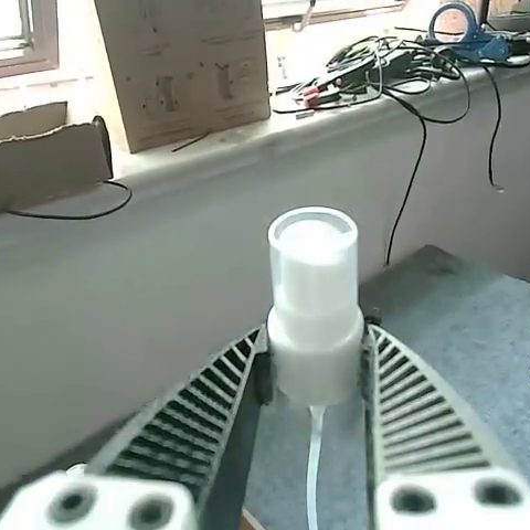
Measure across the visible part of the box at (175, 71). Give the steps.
Physical span ≈ 18.6 cm
Endpoints: (98, 77), (266, 65)
Span in the image = √((266 − 98)² + (77 − 65)²) = 168 px
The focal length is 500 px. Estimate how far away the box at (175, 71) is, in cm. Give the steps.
Depth = focal length × physical span / span in the image = 500 × 18.6 / 168 = 55.4 cm
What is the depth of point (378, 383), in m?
0.105
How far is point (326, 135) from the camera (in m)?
0.622
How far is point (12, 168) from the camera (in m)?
0.382
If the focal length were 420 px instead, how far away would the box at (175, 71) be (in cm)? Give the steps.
Depth = focal length × physical span / span in the image = 420 × 18.6 / 168 = 46.5 cm
